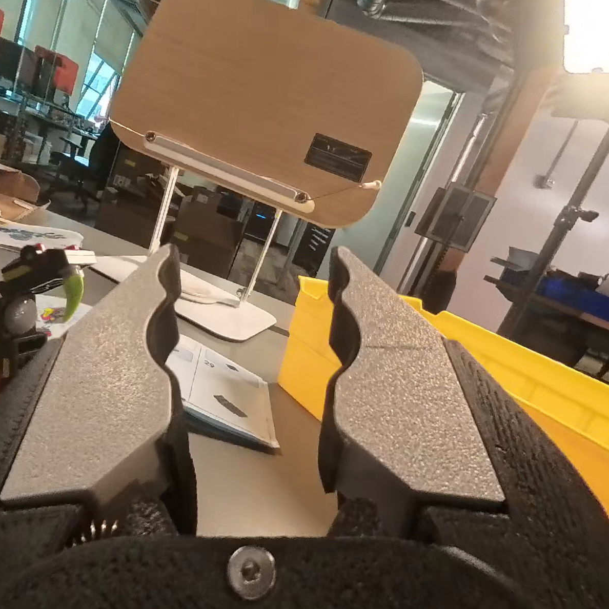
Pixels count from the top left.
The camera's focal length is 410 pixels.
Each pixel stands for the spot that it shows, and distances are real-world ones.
distance the point at (392, 265) to the point at (207, 478)	428.6 cm
viewer distance to the point at (392, 265)	438.3 cm
depth reading for the point at (158, 305)	9.9 cm
farther item, the point at (342, 99) vs the point at (571, 414)	the point at (342, 99)
depth reading for the point at (207, 478)	23.1 cm
